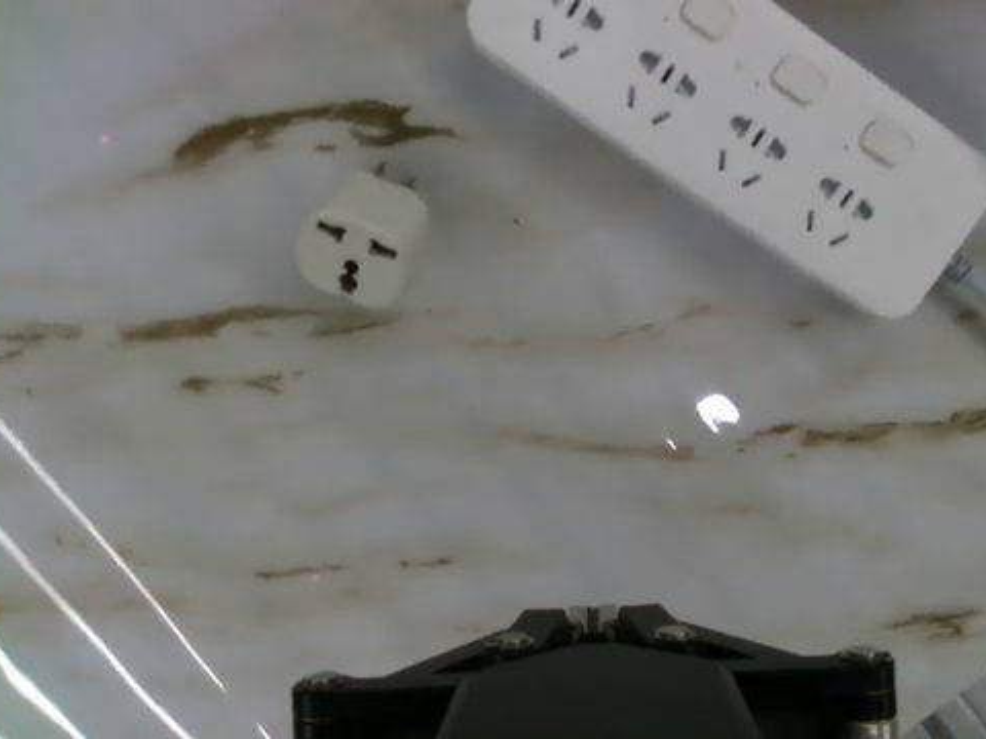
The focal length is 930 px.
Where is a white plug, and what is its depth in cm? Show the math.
Location: (360, 237)
Edge pixels: (338, 294), (384, 182)
Apparent span = sqrt((384 - 338)^2 + (294 - 182)^2) = 121 px
Physical span ≈ 4.6 cm
Depth = focal length * physical span / apparent span = 930 * 4.6 / 121 = 35.4 cm
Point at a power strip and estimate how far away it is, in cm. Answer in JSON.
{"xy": [703, 81], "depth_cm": 34.8}
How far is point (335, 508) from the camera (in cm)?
39.6
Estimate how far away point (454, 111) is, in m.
0.372
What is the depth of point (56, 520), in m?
0.389
